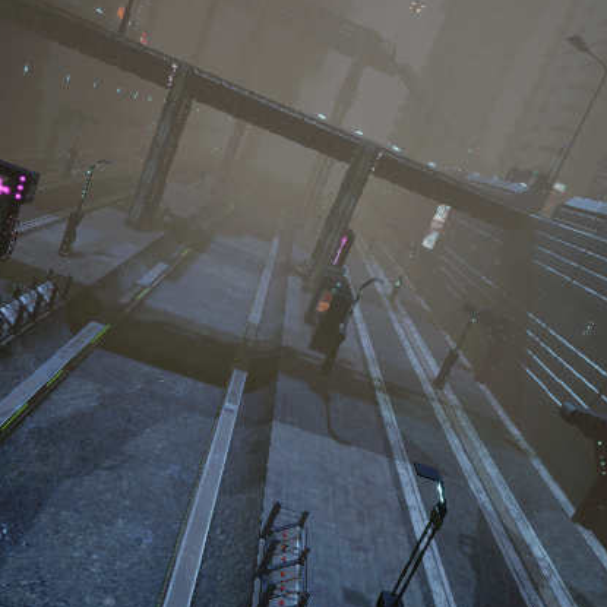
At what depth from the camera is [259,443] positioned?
61.7 ft

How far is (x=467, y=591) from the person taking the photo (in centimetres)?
1532

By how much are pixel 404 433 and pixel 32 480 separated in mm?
14604

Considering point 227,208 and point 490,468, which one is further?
point 227,208

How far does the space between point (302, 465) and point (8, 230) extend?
1314 centimetres

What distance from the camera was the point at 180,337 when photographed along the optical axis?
25145 millimetres

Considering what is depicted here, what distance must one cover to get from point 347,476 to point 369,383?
812 centimetres

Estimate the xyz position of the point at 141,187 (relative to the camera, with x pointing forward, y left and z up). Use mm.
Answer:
(32978, 11282, 8300)

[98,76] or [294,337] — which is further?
[98,76]

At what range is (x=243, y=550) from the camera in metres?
14.4

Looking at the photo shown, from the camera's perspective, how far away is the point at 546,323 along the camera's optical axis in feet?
92.7

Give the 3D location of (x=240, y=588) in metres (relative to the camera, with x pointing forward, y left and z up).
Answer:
(13.30, 1.53, -7.17)

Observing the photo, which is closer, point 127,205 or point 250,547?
point 250,547

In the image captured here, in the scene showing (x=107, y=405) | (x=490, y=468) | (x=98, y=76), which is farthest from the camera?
(x=98, y=76)

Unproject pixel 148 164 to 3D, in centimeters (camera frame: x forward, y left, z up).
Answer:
(3243, 1069, 984)

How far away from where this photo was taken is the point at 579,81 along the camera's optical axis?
57185 mm

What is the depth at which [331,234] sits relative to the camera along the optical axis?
34.0m

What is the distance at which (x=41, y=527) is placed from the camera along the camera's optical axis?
13.6m

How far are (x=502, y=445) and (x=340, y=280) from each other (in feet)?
41.7

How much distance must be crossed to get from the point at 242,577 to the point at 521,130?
75.2 meters

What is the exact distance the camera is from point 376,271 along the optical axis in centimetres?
5252

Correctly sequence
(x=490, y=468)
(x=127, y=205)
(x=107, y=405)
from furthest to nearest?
(x=127, y=205) → (x=490, y=468) → (x=107, y=405)

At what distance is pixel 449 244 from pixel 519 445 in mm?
25023
